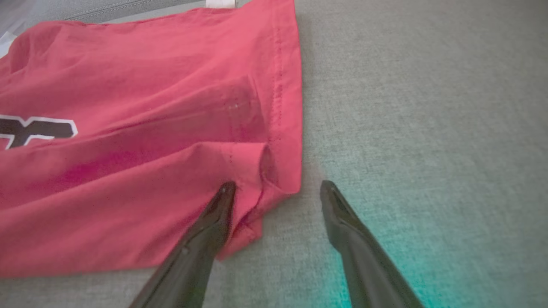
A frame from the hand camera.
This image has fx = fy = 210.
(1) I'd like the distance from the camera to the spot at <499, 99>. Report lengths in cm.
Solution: 12.3cm
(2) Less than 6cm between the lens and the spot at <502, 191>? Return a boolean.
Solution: false
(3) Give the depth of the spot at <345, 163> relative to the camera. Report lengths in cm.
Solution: 10.9cm
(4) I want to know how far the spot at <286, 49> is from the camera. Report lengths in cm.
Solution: 14.4cm
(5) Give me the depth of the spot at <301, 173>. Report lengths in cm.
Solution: 11.0cm
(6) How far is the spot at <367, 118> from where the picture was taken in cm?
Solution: 12.1cm
